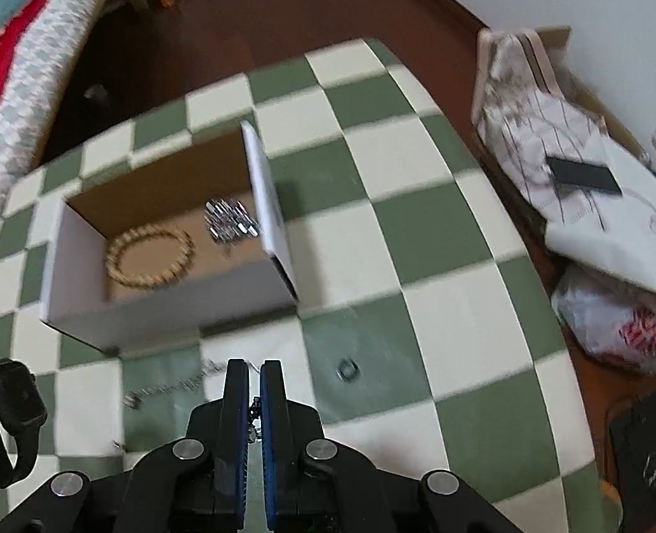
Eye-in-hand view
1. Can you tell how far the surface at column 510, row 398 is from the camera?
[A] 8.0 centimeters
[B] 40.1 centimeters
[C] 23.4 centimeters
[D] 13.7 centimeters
[C]
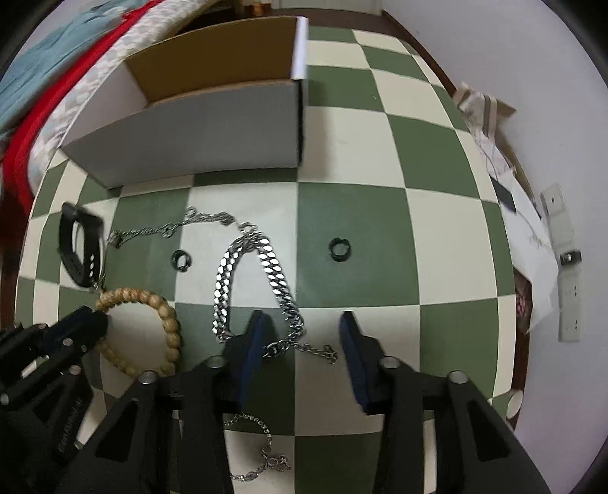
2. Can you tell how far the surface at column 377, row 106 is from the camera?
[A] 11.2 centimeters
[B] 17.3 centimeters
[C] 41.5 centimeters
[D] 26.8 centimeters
[B]
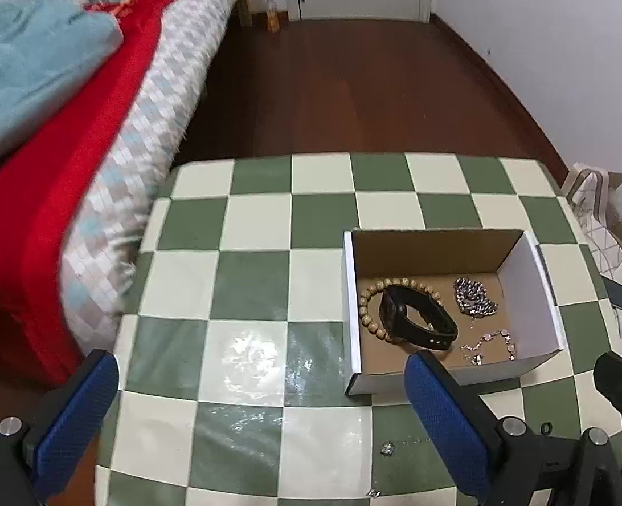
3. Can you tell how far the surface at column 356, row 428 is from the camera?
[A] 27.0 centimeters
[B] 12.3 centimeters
[A]
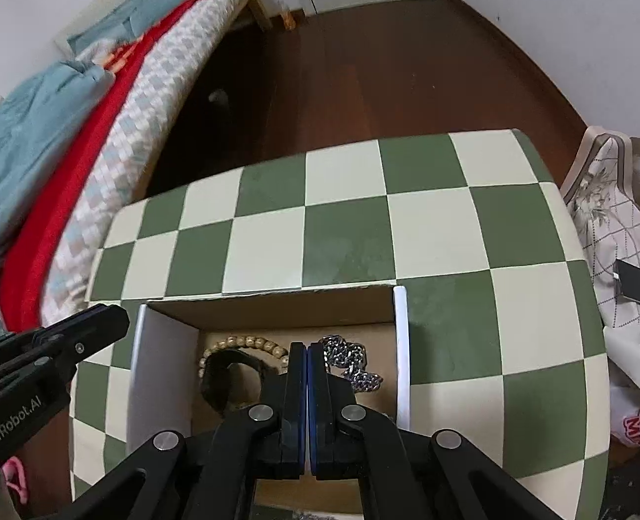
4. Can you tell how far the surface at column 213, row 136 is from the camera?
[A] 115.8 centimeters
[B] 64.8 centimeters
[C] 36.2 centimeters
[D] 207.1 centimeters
[A]
